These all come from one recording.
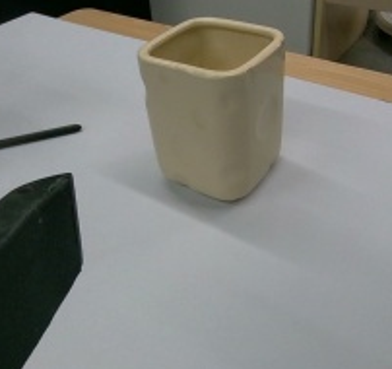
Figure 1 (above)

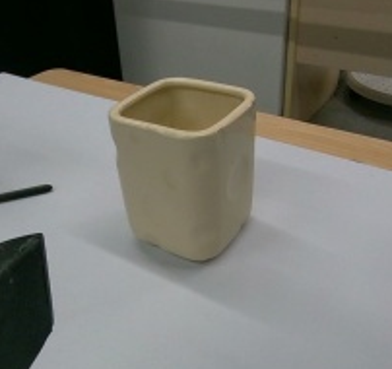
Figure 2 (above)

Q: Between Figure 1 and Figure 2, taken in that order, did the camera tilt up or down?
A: Up
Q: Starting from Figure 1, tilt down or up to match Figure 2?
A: Up
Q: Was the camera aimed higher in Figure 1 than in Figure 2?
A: No
